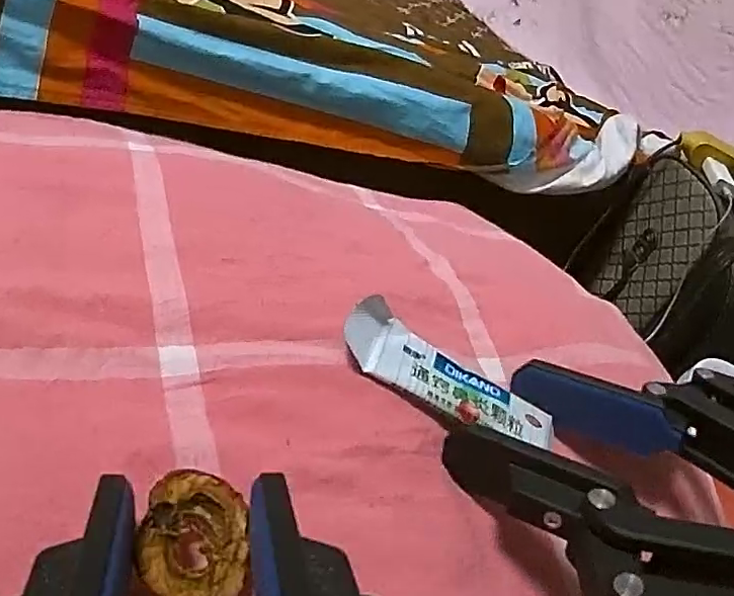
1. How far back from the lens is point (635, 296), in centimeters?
89.4 cm.
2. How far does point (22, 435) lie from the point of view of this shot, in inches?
4.5 in.
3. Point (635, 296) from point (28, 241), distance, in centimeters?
89.8 cm.
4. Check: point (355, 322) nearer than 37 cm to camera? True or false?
True.
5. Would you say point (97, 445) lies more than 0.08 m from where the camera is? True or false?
True.
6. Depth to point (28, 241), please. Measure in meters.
0.155 m.
